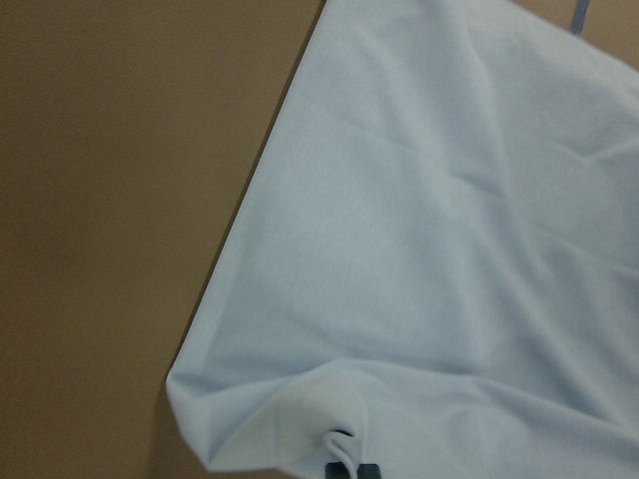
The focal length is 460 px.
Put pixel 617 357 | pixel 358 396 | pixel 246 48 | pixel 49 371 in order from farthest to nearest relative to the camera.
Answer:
1. pixel 617 357
2. pixel 246 48
3. pixel 49 371
4. pixel 358 396

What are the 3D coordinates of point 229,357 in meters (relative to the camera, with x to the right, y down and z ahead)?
(-0.051, 0.065, 0.260)

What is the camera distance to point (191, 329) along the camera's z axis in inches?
10.23

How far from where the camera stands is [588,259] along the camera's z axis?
31.6 cm

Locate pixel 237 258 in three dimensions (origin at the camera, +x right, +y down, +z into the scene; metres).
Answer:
(-0.048, 0.010, 0.269)

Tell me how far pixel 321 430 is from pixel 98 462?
0.142 meters

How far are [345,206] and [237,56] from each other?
0.366 ft

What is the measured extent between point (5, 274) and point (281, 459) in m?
0.175

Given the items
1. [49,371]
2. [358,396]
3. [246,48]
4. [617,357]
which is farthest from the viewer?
[617,357]

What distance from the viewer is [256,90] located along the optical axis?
0.281m

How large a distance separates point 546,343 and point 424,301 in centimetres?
9.0

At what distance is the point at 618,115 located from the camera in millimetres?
328

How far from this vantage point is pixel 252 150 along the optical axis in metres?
0.278

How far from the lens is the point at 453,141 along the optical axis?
0.303 meters

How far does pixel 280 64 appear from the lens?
0.285 m

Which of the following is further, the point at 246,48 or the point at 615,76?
the point at 615,76

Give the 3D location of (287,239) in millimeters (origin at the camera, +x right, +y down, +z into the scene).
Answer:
(-19, -1, 274)

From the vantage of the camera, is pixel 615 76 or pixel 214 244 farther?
pixel 615 76

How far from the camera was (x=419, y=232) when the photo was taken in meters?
0.290

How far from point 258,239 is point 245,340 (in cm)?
5.8

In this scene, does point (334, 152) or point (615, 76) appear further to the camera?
point (615, 76)

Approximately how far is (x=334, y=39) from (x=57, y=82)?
0.164 meters

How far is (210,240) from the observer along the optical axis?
269 millimetres
